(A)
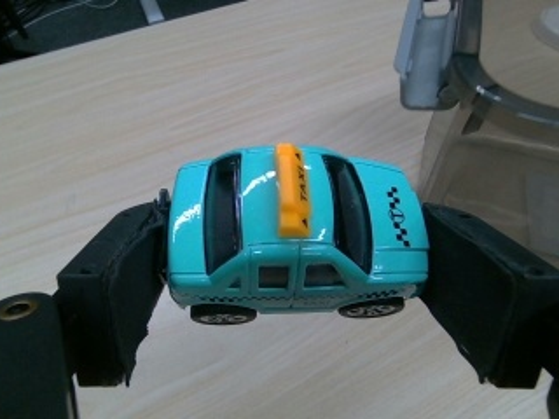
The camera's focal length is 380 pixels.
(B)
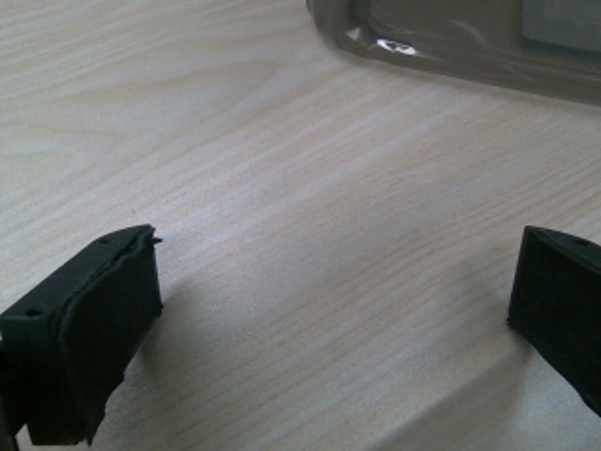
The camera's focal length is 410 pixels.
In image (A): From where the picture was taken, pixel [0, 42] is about 54.7 inches away.
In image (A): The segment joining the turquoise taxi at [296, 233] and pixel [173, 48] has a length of 14.9 inches.
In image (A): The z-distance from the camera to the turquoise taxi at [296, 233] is 3.0 inches.
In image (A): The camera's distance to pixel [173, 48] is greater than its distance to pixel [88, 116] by 2.5 inches.
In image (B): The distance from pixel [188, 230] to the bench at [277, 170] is 1.2 inches.
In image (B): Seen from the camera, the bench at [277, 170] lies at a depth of 4.7 inches.
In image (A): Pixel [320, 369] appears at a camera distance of 8.2 inches.
